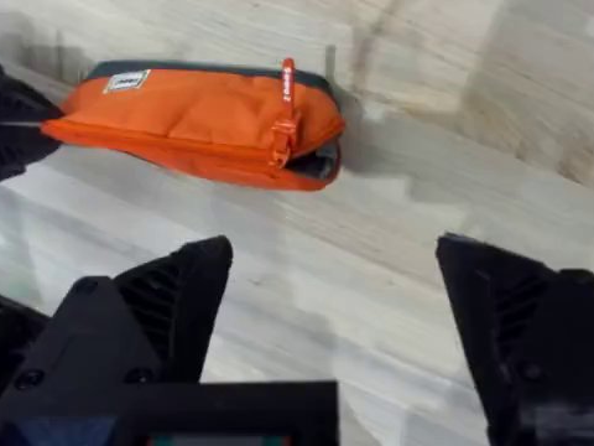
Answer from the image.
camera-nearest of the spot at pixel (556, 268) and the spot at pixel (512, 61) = spot at pixel (512, 61)
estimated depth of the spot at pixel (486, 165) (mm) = 349
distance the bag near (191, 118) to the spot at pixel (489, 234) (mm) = 254
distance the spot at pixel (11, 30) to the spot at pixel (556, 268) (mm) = 521
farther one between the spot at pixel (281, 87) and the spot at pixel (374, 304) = spot at pixel (374, 304)
